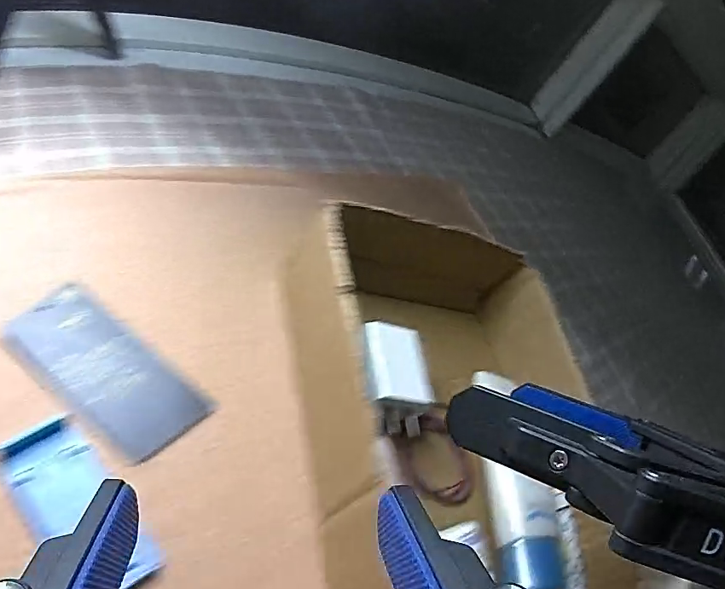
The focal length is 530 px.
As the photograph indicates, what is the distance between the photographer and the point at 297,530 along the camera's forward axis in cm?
23.9

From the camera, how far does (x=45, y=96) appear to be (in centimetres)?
33.1

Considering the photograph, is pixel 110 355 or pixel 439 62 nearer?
pixel 110 355

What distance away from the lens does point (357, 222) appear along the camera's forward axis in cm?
30.6

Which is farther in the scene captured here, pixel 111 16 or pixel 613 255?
pixel 613 255

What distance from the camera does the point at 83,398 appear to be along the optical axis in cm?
22.0

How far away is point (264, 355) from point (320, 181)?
0.185 m

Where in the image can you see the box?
[324,386]

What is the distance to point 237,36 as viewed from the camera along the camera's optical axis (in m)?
0.483

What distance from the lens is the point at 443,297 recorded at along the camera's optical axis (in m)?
0.388

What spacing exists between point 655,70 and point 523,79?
0.398 metres

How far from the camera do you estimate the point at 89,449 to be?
0.205m

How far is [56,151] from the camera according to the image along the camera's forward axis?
0.306 meters

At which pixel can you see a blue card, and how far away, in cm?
(67, 497), 18.7 cm

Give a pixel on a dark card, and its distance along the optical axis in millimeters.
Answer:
[107,359], 239 millimeters

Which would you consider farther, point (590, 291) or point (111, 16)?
point (590, 291)

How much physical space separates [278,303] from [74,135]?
192mm

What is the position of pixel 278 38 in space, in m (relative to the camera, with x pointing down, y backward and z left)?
(-0.278, -0.517, 0.078)

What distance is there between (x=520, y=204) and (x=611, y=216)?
323 mm

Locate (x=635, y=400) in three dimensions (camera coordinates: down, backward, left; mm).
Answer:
(105, -518, -307)
